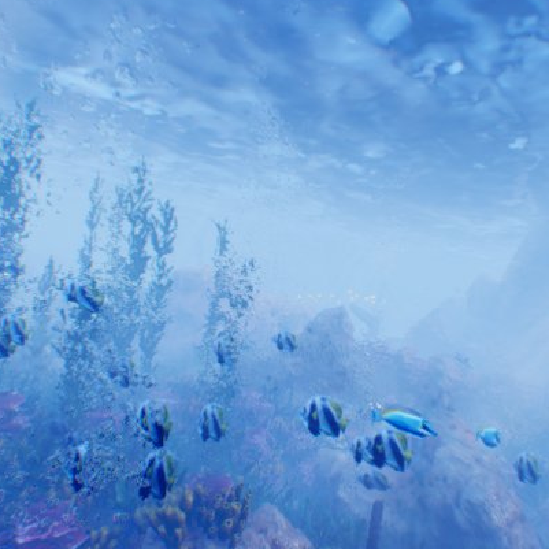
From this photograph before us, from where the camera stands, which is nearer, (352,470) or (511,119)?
(352,470)

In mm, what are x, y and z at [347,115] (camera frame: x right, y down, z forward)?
(3108, -6562, 18164)

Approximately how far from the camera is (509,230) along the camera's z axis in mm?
36084

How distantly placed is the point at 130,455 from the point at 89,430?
1.29 meters

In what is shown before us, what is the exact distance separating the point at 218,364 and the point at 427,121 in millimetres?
14986

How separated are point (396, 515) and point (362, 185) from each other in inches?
899

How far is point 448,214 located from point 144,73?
25.0 metres

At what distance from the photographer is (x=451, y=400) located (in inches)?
753

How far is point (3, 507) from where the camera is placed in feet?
26.6

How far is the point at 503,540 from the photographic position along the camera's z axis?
354 inches

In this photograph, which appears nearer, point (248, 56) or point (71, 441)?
point (71, 441)

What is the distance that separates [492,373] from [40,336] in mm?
22486

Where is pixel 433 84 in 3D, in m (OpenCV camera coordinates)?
(5.28, -6.22, 14.15)

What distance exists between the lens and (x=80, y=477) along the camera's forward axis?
5378 millimetres

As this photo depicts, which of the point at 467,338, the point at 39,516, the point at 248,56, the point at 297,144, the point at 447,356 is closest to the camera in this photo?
the point at 39,516

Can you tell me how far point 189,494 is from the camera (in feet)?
24.7

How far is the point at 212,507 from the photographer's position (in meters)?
7.58

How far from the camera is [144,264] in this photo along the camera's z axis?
15.5 meters

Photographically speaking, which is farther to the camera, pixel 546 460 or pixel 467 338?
pixel 467 338

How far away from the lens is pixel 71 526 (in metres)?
7.30

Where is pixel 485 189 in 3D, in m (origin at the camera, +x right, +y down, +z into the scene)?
(12.61, -5.01, 25.15)

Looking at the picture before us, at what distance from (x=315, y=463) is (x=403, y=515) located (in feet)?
14.2

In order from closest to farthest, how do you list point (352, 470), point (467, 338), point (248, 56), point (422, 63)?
point (352, 470) → point (422, 63) → point (248, 56) → point (467, 338)
